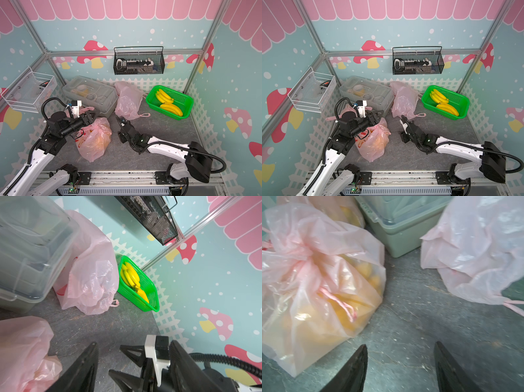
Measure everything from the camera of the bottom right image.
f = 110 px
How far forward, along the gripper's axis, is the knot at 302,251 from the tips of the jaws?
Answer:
79 mm
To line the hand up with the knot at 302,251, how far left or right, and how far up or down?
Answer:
121 mm to the left, 68 mm up
